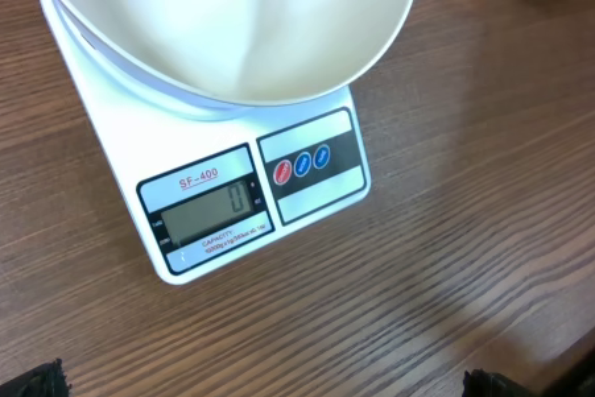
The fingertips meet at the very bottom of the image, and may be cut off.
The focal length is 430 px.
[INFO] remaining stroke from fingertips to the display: 5.9 inches
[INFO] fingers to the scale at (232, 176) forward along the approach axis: 6.4 inches
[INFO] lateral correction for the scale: left
